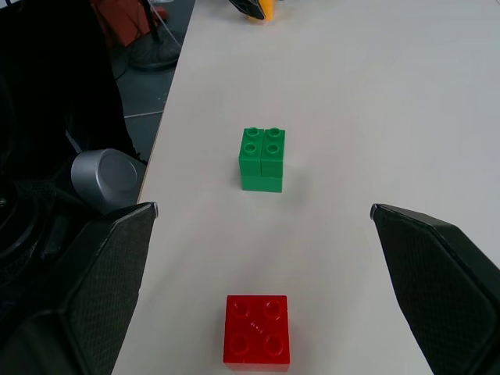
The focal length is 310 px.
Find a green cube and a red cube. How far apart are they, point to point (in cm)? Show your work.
Green cube: pixel (262, 158), depth ≈ 20.6 cm
Red cube: pixel (258, 341), depth ≈ 14.1 cm
Gap in the image plane ≈ 8.9 cm
Depth gap = 20.6 - 14.1 = 6.5 cm
Total distance = sqrt(gap in the image plane^2 + depth gap^2) = sqrt(8.9^2 + 6.5^2) = 11.0 cm
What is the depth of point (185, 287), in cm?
19.1
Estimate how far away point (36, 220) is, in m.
0.294
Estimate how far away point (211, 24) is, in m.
0.409
